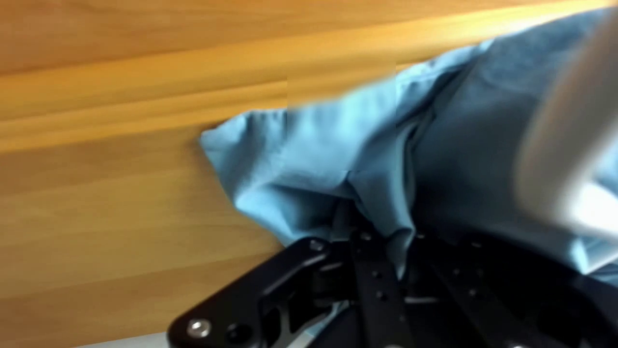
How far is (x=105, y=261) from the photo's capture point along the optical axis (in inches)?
7.34

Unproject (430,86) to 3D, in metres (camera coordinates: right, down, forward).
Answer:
(0.043, -0.032, 0.128)

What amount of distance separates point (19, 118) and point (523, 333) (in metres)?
0.161

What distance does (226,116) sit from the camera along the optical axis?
13.0cm

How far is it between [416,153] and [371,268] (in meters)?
0.057

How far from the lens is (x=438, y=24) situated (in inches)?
4.82

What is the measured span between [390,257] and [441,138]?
0.160 ft

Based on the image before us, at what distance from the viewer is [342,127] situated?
13.1 centimetres

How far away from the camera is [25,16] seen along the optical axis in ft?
0.445

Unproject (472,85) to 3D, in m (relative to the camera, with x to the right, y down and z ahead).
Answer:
(0.055, -0.031, 0.122)

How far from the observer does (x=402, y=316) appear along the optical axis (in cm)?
7.9

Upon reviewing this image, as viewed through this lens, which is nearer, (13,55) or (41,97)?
(41,97)

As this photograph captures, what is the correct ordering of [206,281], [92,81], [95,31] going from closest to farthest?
[92,81]
[95,31]
[206,281]

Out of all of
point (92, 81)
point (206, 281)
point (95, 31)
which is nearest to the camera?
point (92, 81)

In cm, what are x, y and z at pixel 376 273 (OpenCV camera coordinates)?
(1.8, 2.7, 9.8)

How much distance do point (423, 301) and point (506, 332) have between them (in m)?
0.026

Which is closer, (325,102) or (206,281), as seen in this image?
(325,102)

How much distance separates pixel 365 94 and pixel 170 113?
70 mm

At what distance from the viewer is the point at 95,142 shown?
131mm

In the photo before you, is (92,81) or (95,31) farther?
(95,31)

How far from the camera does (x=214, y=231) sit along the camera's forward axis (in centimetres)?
17.8

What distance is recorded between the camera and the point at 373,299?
0.287ft

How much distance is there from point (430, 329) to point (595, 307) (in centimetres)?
4.4
